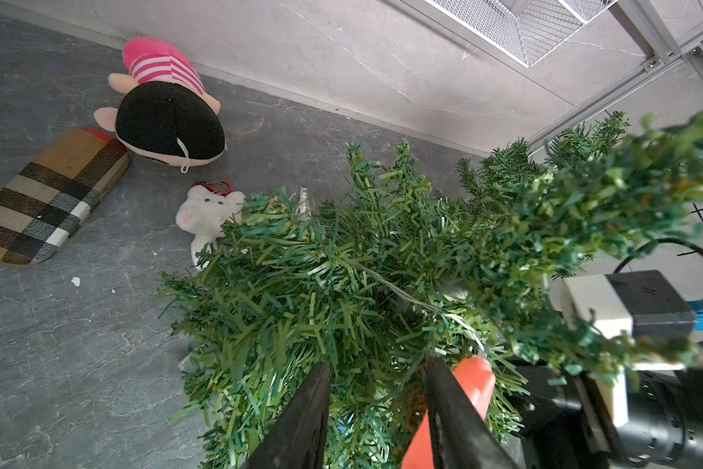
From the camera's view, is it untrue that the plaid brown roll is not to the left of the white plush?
yes
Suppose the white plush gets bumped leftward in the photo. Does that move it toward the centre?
no
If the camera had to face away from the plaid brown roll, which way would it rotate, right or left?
right
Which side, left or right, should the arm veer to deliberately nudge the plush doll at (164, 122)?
left
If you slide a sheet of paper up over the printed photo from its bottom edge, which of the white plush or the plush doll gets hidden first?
the white plush
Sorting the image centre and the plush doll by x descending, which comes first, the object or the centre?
the centre
